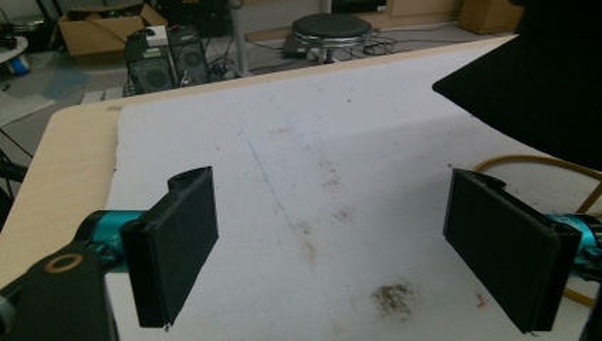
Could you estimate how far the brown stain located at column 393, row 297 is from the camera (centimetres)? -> The camera sees the brown stain located at column 393, row 297 at a depth of 20 cm.
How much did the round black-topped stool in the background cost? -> Can't tell from the photo
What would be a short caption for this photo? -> Open gripper above a stained white surface
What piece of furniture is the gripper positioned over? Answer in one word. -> Table
